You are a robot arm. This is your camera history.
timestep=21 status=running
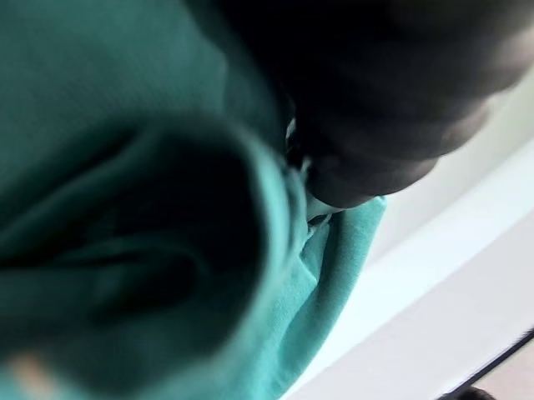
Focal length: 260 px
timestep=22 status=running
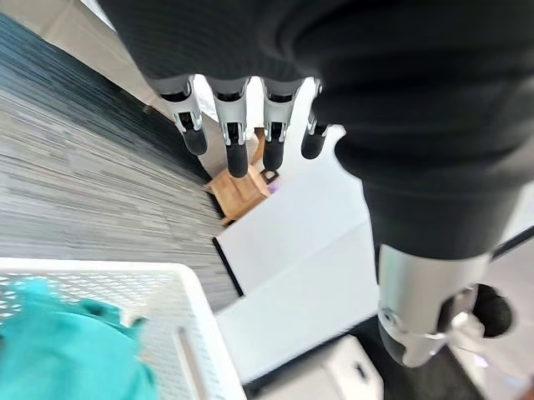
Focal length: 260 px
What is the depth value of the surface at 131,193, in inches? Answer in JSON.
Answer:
{"answer_in": 49.8}
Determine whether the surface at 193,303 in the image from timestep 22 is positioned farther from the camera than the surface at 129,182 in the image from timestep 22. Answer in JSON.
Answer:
{"answer": false}
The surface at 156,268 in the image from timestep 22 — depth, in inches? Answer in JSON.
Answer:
{"answer_in": 12.8}
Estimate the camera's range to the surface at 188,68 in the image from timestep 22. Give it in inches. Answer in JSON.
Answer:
{"answer_in": 3.0}
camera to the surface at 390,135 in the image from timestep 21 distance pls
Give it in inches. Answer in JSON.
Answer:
{"answer_in": 3.0}
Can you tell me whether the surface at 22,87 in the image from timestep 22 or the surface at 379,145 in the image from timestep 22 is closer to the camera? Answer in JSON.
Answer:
{"answer": "surface at 379,145 in the image from timestep 22"}
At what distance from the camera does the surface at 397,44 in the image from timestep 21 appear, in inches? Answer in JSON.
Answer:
{"answer_in": 2.3}
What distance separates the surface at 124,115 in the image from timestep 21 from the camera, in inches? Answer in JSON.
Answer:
{"answer_in": 2.4}
